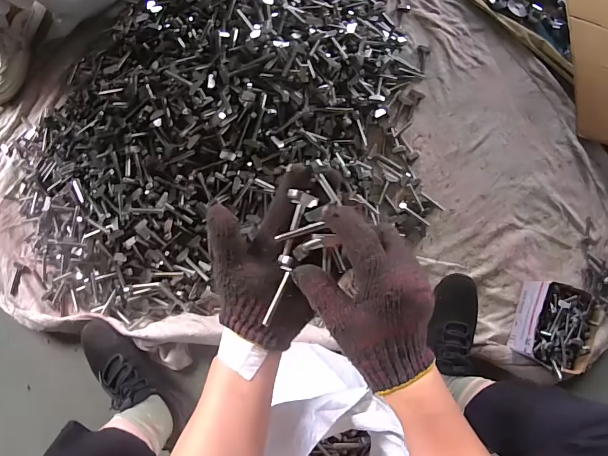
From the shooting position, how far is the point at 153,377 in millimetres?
563

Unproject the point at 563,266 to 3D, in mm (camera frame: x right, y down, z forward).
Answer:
(505, 53, 708)

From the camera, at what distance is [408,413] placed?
11.93 inches

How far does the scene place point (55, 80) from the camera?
0.685m

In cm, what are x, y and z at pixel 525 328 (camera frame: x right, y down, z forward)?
(38.4, 15.6, 64.2)

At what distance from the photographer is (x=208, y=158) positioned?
60.4cm

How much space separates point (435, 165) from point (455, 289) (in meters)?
0.218

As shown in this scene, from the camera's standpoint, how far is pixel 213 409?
12.61 inches

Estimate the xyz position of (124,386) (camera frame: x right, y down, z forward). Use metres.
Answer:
(-0.261, 0.224, 0.545)

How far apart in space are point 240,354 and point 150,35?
57.1 cm

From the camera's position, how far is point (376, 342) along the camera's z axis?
0.297m

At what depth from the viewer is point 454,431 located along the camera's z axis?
29.6 centimetres

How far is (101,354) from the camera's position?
0.570 m

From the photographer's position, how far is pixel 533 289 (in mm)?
667
